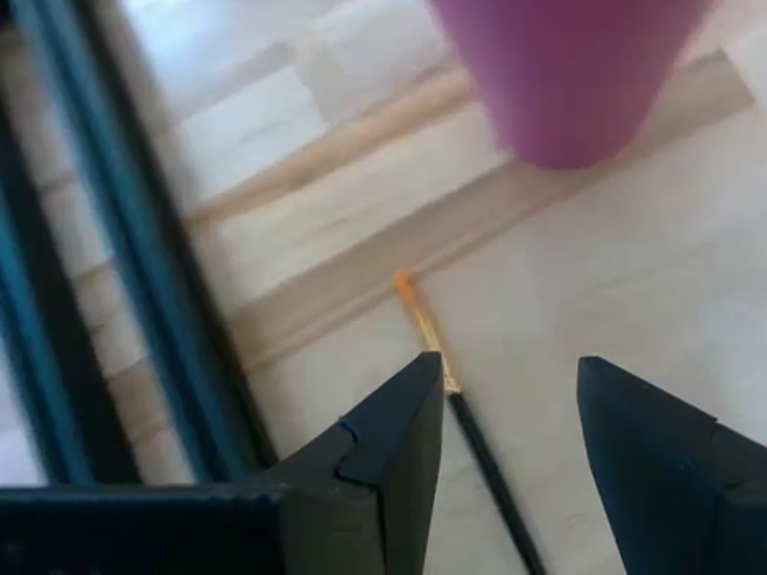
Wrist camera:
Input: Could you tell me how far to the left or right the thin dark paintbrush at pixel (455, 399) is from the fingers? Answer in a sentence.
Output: Laterally, the thin dark paintbrush at pixel (455, 399) lies away from the gripper tips by 1.3 cm left.
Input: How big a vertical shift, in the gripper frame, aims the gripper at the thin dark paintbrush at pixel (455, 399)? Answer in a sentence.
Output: In the eye-in-hand camera, the up/down gap between the gripper's aim and the thin dark paintbrush at pixel (455, 399) is 4.3 cm down.
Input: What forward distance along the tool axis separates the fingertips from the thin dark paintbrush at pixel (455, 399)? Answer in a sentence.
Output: The remaining forward travel before the fingers are even with the thin dark paintbrush at pixel (455, 399) is 5.9 cm.
